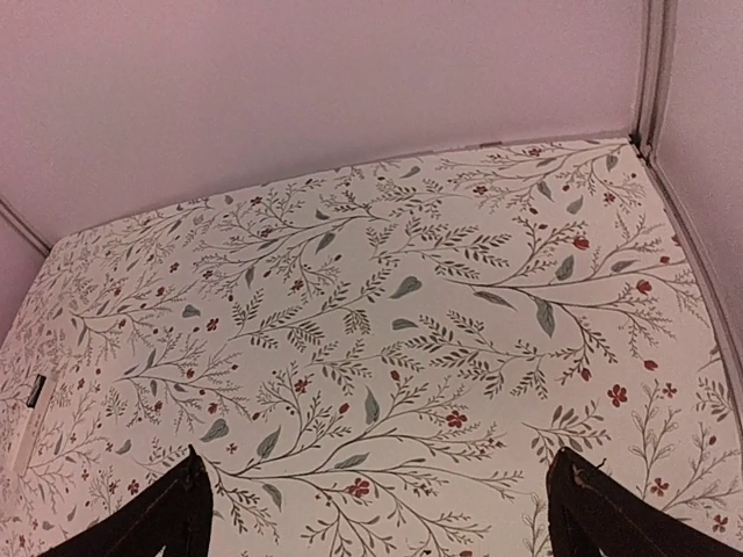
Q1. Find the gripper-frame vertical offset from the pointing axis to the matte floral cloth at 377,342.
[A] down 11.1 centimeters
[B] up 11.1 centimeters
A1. [A]

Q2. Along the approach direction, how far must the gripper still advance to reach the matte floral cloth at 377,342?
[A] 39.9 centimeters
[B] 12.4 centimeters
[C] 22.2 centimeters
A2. [C]

